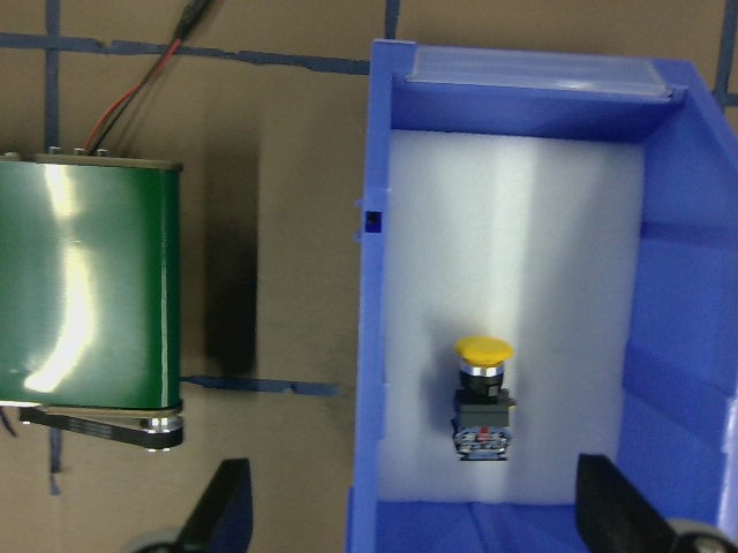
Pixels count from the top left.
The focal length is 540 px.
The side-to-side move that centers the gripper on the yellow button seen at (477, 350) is 5.9 cm to the right.
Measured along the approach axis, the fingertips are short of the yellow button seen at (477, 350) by 20.0 cm.
